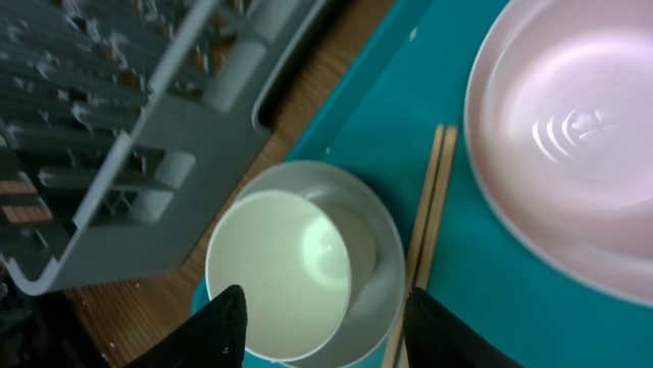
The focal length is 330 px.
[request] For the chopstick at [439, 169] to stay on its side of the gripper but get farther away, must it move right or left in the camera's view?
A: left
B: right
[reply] B
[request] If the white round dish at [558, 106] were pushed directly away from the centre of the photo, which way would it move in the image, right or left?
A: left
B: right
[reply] B
